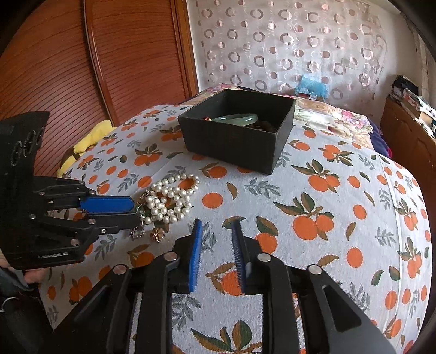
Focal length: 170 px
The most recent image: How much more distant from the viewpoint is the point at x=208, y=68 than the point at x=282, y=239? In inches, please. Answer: 68.0 inches.
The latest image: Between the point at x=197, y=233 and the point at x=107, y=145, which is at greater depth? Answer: The point at x=107, y=145.
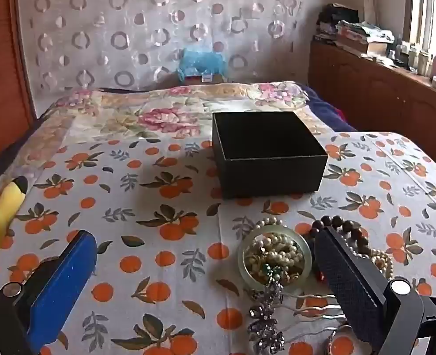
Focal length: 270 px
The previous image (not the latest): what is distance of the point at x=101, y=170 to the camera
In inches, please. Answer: 9.6 inches.
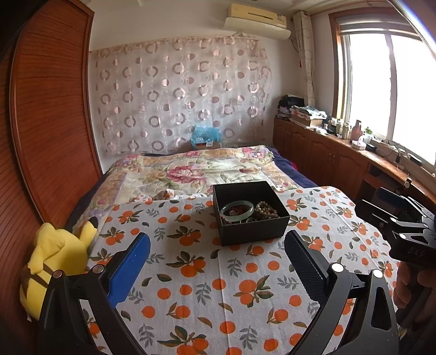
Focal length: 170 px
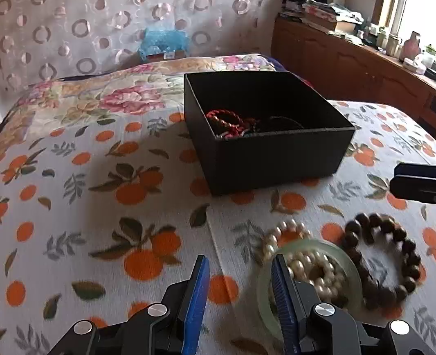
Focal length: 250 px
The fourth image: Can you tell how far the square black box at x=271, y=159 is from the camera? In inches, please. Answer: 7.4 inches.
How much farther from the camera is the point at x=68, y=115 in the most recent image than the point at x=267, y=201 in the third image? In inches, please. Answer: 20.5 inches.
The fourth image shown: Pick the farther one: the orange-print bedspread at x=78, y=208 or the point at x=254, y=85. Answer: The point at x=254, y=85.
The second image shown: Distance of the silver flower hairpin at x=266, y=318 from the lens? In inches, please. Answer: 8.1 inches.
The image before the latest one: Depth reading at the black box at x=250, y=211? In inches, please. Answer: 12.6 inches.
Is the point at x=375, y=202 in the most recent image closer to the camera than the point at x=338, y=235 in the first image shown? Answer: No.
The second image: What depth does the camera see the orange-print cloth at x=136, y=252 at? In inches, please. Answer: 10.2 inches.
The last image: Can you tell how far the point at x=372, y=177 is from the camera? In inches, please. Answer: 9.2 inches.
